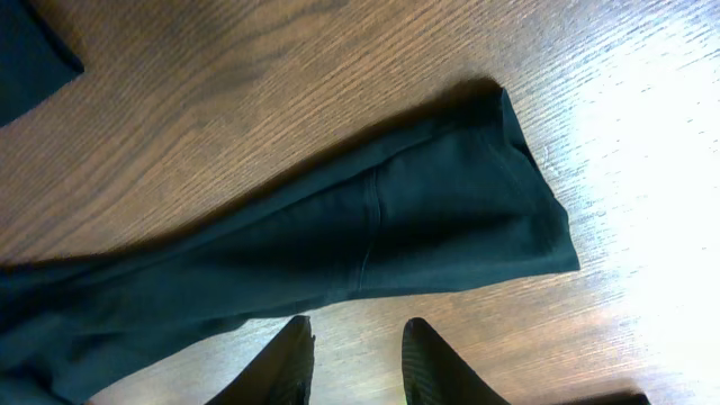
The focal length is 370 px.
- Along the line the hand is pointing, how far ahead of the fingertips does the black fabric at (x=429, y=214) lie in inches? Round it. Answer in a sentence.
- Along the tool axis, the black fabric at (x=429, y=214) sits beyond the tool tip by 4 in.
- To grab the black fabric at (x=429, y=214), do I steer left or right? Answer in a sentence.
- To bring the tool in line with the black fabric at (x=429, y=214), nudge it right.
